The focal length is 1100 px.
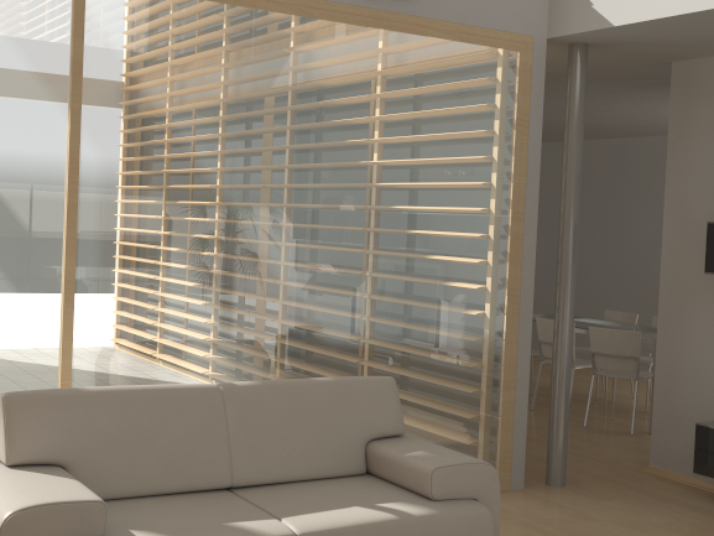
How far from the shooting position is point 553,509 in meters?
6.11

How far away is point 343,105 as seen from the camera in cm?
581

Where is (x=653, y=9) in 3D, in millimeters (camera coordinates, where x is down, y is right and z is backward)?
(-1365, 1567, -5703)

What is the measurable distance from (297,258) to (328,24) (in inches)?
48.4

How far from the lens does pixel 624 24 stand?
589 centimetres

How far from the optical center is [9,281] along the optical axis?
504 centimetres

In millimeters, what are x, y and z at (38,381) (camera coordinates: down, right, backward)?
(522, -1456, -5139)

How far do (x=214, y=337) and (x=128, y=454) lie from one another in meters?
1.22

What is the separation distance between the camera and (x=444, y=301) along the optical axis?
20.4 feet

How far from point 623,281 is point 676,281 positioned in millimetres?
5862

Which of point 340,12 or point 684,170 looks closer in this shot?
point 340,12

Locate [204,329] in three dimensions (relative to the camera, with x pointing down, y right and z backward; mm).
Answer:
(307, -751, -5499)

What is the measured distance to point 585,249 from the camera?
524 inches

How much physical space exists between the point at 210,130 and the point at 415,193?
124 centimetres

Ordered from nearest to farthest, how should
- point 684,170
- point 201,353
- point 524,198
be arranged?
point 201,353, point 524,198, point 684,170

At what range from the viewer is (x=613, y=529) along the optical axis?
5.74 meters

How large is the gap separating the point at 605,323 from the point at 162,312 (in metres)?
5.43

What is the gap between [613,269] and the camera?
12.9 m

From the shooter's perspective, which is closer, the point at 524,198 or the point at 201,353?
the point at 201,353

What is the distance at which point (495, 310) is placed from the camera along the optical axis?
639 cm

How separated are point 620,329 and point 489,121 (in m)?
3.54

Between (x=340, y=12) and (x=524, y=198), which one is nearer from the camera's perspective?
(x=340, y=12)

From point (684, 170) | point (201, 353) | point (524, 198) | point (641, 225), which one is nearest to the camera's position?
point (201, 353)
